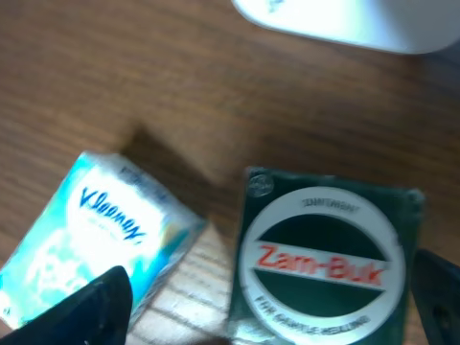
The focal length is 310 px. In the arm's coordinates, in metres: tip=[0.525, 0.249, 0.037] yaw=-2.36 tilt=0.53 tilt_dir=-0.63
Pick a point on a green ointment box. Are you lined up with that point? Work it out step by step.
Green ointment box: pixel (331, 226)
Spot straight below the gripper: (263, 276)
Offset right in the image ≈ 0.022 m
Offset up in the image ≈ 0.018 m
Image right, in the arm's axes = (cos(yaw), sin(yaw)) = (cos(-2.36), sin(-2.36)) = (-0.710, -0.704)
Image up, in the arm's axes = (-sin(yaw), cos(yaw)) = (0.704, -0.710)
Move = offset right · image right + offset up · image up = 0.022 · (-0.710, -0.704) + 0.018 · (0.704, -0.710) = (-0.003, -0.028) m
Target = tip + move = (0.525, 0.249) + (-0.003, -0.028) = (0.522, 0.221) m
Length of the move = √((-0.003)² + (-0.028)²) = 0.028 m
Lined up (within 0.02 m)? 0.028 ≥ 0.02, so no
